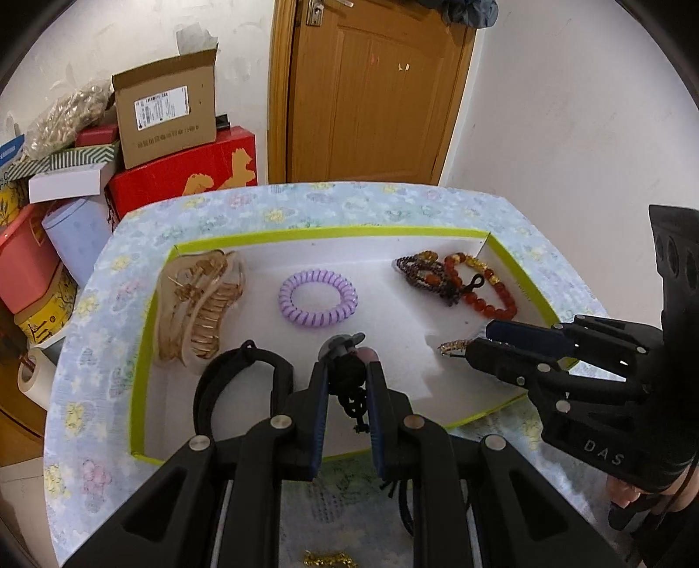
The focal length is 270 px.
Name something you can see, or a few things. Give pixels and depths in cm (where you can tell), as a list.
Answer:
- black headband [227,376]: 13.2 cm
- green-rimmed white tray [144,349]: 11.4 cm
- pink bead [370,356]: 12.5 cm
- wooden door [371,88]: 73.6 cm
- purple coil tie [318,298]

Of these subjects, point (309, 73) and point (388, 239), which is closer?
point (388, 239)

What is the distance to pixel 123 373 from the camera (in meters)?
0.130

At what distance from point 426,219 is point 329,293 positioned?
16.8 centimetres

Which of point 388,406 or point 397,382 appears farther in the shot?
point 397,382

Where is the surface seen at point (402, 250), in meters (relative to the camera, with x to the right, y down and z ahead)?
(0.048, -0.043, 0.225)

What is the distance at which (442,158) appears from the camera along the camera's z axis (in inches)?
47.14

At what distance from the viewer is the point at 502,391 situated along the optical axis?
15.3 cm

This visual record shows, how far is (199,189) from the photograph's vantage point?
22.85 inches

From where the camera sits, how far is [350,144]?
886 mm

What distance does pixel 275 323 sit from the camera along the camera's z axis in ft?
0.566

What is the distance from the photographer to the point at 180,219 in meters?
0.247

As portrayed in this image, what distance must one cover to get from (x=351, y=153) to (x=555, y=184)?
90.2 cm

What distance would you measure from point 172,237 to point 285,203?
0.420ft

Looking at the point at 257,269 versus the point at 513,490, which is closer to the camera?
the point at 513,490

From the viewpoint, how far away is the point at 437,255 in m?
0.231

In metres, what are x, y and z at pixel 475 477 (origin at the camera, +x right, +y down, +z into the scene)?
(0.039, 0.054, 0.062)

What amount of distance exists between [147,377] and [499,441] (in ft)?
0.526
